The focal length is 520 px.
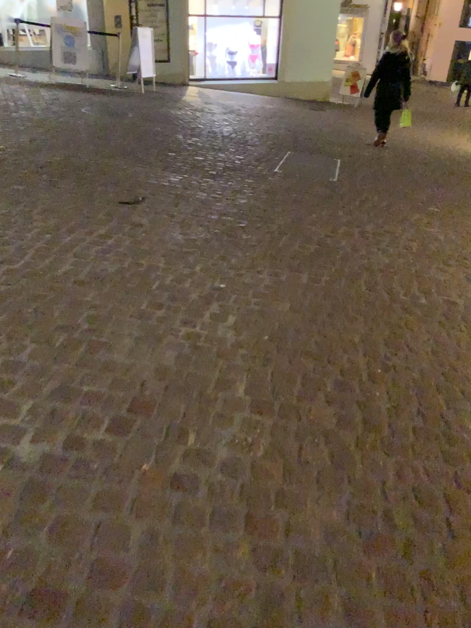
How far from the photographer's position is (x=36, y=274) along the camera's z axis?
8.68 feet

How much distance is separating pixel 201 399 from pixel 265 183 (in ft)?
10.5

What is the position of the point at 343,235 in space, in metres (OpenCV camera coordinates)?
(0.78, -0.52, 3.73)

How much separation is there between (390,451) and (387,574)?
0.48 m

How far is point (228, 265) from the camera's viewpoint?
118 inches

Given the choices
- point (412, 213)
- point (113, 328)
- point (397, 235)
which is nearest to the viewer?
point (113, 328)

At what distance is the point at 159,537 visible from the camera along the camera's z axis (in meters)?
1.37

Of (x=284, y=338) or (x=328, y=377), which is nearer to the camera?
(x=328, y=377)

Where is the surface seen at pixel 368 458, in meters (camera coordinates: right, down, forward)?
(0.44, 0.50, 1.71)

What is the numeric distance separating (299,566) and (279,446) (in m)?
0.44

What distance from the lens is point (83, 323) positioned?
2264mm

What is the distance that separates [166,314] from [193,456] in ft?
3.02

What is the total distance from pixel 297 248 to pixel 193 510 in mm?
2218

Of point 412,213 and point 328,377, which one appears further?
point 412,213

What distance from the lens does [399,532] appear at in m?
1.47

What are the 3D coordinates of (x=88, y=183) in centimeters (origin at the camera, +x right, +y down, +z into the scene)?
(-118, -100, 420)

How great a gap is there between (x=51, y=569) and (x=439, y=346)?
1.89 m

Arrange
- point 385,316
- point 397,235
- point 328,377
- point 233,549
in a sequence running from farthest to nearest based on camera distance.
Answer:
point 397,235 → point 385,316 → point 328,377 → point 233,549

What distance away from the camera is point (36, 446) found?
160 centimetres

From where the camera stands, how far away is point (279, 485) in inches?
61.5

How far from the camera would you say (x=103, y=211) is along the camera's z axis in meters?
3.63

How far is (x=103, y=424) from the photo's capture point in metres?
1.72

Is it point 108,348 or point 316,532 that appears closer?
point 316,532
